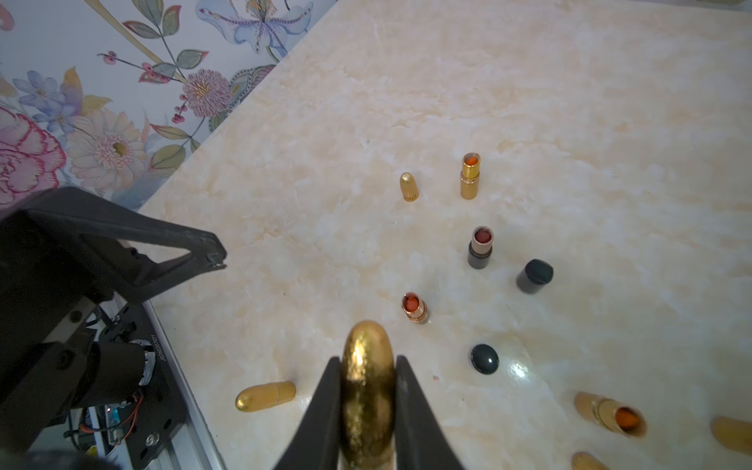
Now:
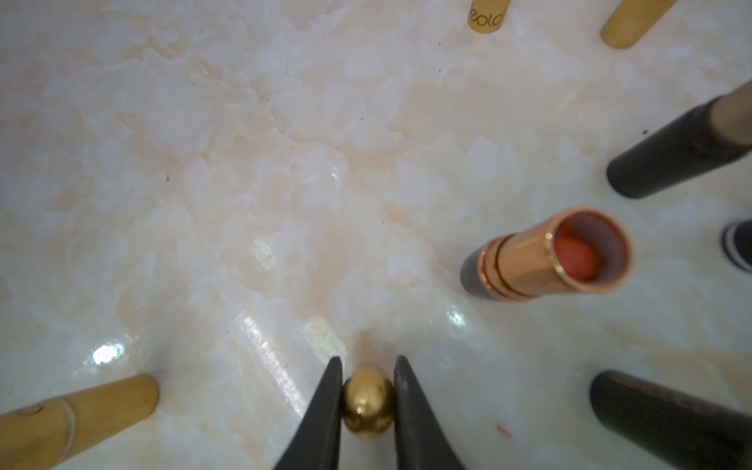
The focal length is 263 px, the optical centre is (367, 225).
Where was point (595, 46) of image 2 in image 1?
[459, 200]
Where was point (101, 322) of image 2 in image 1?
[266, 362]
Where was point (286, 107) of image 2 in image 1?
[330, 252]
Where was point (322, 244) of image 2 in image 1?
[353, 311]
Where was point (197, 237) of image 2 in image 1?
[300, 317]
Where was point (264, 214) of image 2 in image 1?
[327, 303]
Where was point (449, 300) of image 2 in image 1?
[407, 325]
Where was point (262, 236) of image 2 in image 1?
[327, 312]
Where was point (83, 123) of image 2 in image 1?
[243, 274]
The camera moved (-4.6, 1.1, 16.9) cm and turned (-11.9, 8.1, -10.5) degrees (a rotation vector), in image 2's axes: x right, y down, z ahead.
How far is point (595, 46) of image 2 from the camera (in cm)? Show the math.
Match in image 1: (459, 200)
Lens distortion: small, but non-square pixels can throw off triangulation
Depth ≈ 13.5 cm
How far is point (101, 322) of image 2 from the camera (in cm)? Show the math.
Match in image 1: (266, 362)
Lens distortion: small, but non-square pixels can throw off triangulation
Depth ≈ 12.6 cm
